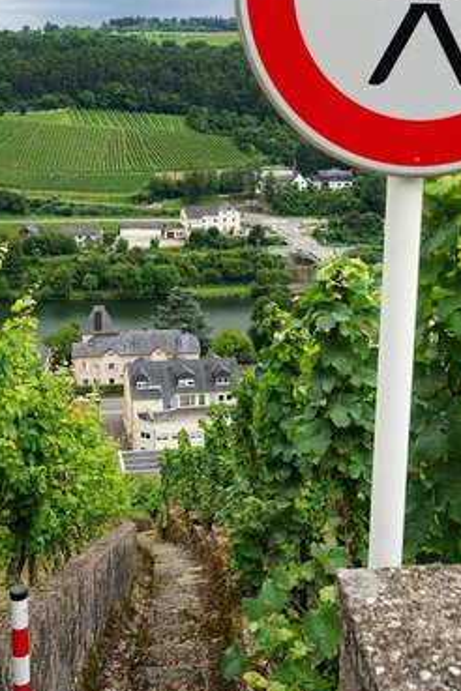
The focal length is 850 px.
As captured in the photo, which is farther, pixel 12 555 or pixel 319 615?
pixel 12 555

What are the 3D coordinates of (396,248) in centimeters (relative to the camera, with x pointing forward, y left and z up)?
(170, -33, 20)

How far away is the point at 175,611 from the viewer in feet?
40.3

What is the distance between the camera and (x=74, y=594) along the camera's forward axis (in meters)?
6.59

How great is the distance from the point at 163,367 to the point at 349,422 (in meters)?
62.3

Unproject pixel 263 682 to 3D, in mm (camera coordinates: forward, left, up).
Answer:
(2520, -94, -945)

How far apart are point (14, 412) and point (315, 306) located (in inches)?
123

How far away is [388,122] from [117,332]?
77028 millimetres

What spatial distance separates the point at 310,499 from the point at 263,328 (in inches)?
91.2

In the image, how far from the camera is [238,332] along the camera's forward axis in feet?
256

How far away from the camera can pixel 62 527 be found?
38.9 feet

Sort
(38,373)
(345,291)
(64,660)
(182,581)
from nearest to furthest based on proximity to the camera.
(345,291), (64,660), (38,373), (182,581)

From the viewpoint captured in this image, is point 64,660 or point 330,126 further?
point 64,660

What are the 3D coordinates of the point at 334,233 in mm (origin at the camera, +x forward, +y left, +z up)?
(65417, -8058, 8712)

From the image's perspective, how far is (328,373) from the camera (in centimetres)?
516

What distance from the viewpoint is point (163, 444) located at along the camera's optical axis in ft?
214

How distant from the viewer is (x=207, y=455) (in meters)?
22.2

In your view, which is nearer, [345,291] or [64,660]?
[345,291]

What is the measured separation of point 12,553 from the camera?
1036 cm

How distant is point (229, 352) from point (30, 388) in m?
65.1

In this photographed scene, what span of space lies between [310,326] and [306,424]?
0.68m

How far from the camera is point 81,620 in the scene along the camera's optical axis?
22.8ft

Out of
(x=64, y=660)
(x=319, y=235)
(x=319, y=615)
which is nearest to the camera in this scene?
(x=319, y=615)
